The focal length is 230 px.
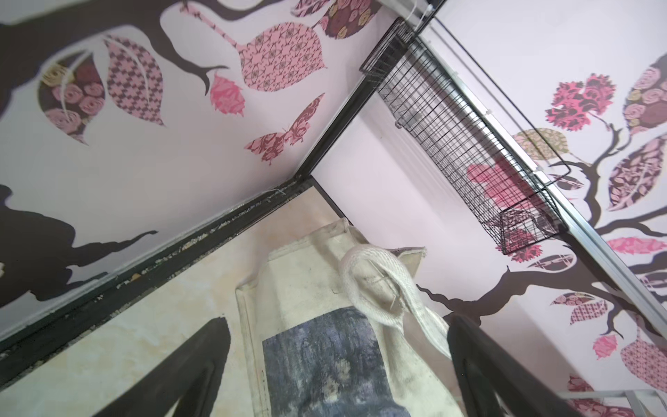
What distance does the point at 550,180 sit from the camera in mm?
432

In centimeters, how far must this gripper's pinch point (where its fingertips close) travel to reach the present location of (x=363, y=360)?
20.9

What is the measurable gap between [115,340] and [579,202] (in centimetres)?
78.5

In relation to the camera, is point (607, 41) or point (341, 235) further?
point (607, 41)

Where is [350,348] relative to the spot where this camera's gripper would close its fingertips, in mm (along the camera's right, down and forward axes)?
(16, 112, 179)

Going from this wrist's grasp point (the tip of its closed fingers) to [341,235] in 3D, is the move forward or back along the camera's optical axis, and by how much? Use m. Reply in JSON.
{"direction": "forward", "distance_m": 0.144}

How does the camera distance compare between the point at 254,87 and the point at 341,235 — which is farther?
the point at 254,87

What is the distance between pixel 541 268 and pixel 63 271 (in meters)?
0.84

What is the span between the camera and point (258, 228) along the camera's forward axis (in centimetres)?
50.6

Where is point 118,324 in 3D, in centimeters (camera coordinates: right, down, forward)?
(-29.0, 15.6, 31.0)

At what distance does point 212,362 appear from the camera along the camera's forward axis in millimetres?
85

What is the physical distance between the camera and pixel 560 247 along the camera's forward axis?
497 millimetres

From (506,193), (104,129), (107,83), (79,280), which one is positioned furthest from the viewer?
(506,193)

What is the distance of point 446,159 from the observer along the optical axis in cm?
52.9

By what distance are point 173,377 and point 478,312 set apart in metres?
0.77

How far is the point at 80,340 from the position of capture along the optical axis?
285 mm

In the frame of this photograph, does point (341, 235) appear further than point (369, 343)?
No

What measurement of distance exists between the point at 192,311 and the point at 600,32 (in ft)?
2.46

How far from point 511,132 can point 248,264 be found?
1.858 ft

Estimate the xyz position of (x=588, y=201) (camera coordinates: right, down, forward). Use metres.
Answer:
(0.477, 0.005, 0.443)

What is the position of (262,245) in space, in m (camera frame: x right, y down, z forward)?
(-0.157, 0.091, 0.491)

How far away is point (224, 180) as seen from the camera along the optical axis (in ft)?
1.37

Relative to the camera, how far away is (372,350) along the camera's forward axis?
264mm

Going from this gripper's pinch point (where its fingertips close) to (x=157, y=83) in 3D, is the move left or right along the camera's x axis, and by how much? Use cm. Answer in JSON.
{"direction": "left", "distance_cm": 14.9}

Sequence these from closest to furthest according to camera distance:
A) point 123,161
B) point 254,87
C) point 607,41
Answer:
point 123,161 → point 254,87 → point 607,41

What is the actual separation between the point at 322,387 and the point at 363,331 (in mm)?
75

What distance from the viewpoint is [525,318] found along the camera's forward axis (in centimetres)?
59.2
